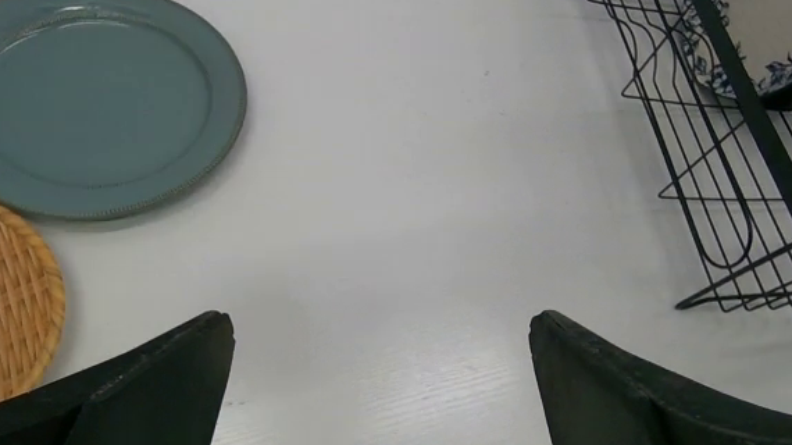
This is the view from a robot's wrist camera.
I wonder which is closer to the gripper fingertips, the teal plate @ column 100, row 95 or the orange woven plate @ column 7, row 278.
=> the orange woven plate
